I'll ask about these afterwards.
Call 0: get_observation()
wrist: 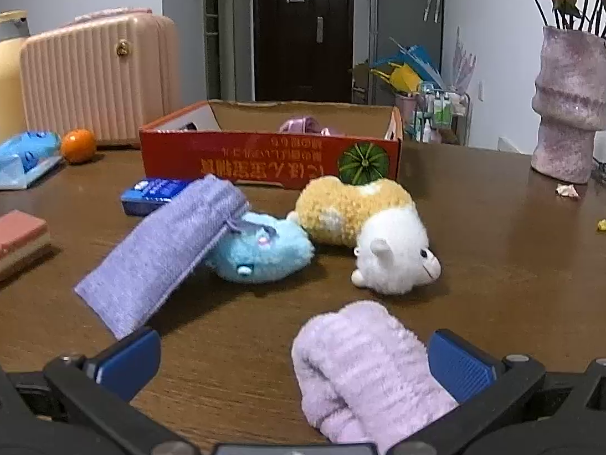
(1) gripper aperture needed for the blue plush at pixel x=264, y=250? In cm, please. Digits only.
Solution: 5.5
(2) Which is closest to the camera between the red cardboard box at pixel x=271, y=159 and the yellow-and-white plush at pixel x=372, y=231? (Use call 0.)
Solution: yellow-and-white plush
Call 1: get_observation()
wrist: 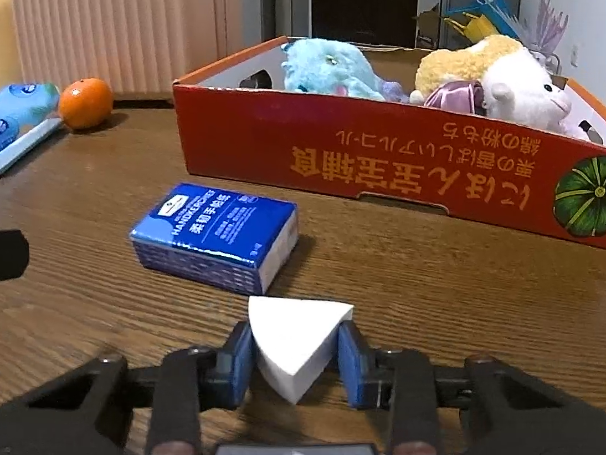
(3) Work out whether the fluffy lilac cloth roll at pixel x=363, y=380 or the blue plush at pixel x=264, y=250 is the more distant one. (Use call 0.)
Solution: blue plush
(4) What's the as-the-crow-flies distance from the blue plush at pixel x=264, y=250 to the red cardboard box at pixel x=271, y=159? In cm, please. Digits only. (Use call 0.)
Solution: 20.1
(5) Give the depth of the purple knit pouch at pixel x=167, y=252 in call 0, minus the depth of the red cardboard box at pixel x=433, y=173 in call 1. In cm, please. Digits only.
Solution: 4.1
